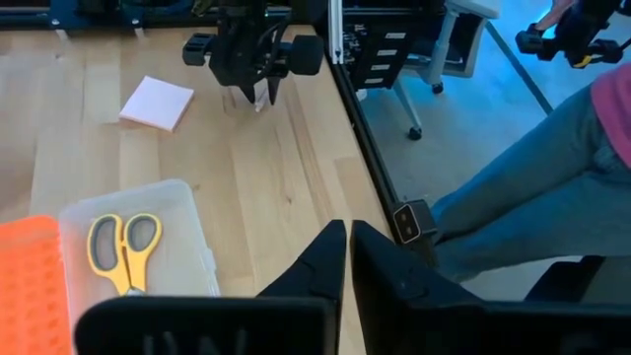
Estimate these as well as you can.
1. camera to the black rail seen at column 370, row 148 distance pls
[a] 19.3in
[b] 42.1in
a
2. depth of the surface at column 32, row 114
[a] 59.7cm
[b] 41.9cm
b
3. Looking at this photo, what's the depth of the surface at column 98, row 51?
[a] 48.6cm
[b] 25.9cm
a
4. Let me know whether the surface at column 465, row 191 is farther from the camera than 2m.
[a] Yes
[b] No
b
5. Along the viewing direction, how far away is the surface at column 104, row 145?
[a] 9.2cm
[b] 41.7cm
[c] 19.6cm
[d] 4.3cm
b
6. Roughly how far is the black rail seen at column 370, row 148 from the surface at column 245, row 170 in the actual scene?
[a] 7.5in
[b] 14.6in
a
